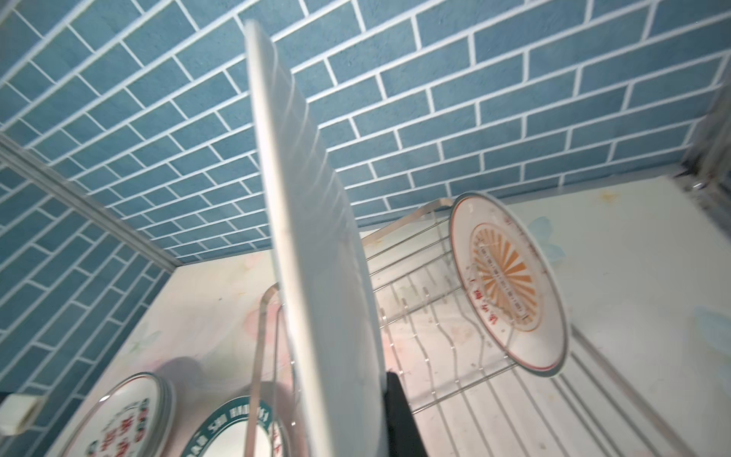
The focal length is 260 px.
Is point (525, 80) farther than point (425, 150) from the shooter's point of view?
No

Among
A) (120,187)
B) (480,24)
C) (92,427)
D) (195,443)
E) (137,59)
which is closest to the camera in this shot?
(480,24)

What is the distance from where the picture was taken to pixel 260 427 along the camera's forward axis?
34.6 centimetres

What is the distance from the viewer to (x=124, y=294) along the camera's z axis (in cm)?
68.9

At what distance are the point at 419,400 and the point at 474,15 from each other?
0.442 meters

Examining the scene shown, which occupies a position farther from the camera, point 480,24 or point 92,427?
point 92,427

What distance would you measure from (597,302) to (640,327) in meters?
0.042

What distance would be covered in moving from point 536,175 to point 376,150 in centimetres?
28.3

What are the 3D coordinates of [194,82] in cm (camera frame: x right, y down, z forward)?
(-28.1, -23.2, 40.6)

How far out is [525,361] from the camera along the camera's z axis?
259 millimetres

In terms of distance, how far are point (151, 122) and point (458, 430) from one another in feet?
2.181

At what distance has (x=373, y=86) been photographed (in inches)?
14.90

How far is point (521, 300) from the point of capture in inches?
9.93

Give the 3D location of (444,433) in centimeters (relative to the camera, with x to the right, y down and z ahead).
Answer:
(1.8, 4.5, 6.3)

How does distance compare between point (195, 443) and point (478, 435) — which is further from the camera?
point (195, 443)

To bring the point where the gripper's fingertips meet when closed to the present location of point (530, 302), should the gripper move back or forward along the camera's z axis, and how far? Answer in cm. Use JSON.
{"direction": "forward", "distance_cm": 14.4}

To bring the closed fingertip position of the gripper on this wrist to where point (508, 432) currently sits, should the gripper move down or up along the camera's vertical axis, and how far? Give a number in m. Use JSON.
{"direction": "down", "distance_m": 0.140}

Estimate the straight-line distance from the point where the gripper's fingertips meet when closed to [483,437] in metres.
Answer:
0.262

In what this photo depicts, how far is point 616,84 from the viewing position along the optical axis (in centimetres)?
34.2

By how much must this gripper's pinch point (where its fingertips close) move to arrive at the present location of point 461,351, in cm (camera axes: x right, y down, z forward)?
(11.7, 8.6, 24.1)

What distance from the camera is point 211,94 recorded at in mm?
416

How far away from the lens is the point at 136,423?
424mm

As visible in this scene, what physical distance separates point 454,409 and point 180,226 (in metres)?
0.748

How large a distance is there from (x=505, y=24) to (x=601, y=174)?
295mm

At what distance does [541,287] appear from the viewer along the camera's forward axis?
21.0cm

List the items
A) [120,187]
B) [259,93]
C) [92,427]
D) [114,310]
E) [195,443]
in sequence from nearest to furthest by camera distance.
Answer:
1. [259,93]
2. [195,443]
3. [92,427]
4. [120,187]
5. [114,310]

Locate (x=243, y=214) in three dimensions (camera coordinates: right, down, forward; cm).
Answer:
(-30.8, -5.5, 61.8)
